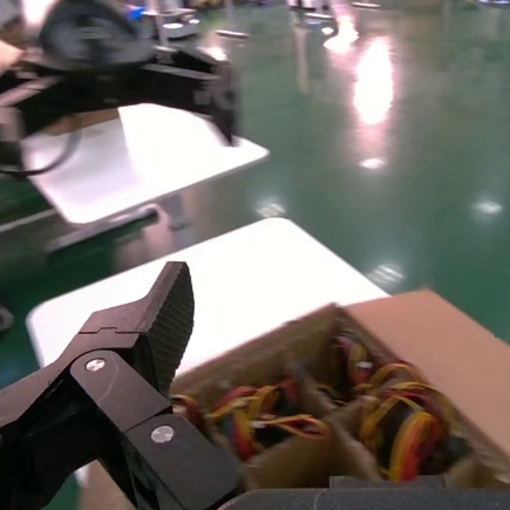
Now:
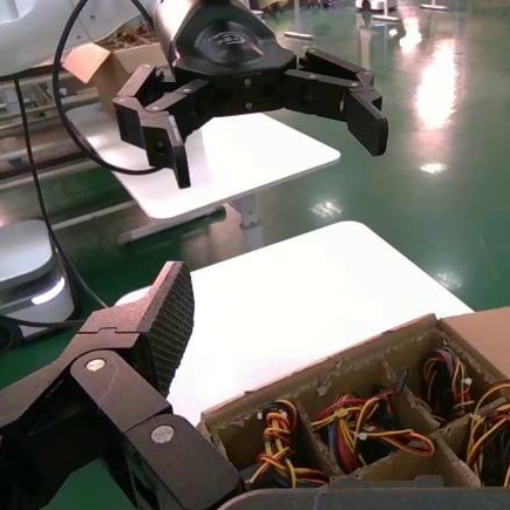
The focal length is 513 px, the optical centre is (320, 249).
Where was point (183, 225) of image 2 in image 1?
[115, 230]
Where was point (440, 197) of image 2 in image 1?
[377, 192]
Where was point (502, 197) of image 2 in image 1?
[434, 189]
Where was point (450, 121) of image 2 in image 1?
[386, 117]
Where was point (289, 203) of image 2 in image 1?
[227, 203]
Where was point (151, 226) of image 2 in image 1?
[81, 232]
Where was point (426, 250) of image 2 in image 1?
[364, 245]
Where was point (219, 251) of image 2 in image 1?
[153, 254]
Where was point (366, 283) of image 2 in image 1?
[291, 277]
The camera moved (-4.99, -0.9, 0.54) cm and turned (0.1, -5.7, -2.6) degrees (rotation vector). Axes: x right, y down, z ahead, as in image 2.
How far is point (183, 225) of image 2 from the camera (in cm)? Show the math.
In image 1: (115, 230)
Lens distortion: small
Corrected for the turn = (115, 230) rotated by (-0.1, 5.7, 2.6) degrees = (173, 224)
Parallax in x = 173 - 183 = -10 px
Pixels from centre = 173 - 320 = -147 px
Depth = (focal length × move right - pixels from centre × move ahead) / parallax = (513 × (-4.99) - (-147) × 0.54) / (-10) = (-2559.87 - (-79.38)) / (-10) = -2480.49 / (-10) = 248.0 cm
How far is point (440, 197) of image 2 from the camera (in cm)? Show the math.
In image 1: (377, 192)
Lens distortion: small
Corrected for the turn = (377, 192) rotated by (-0.1, 5.7, 2.6) degrees = (432, 196)
Parallax in x = 432 - 440 = -8 px, too small to triangulate
Depth by eye ≈ 255.5 cm
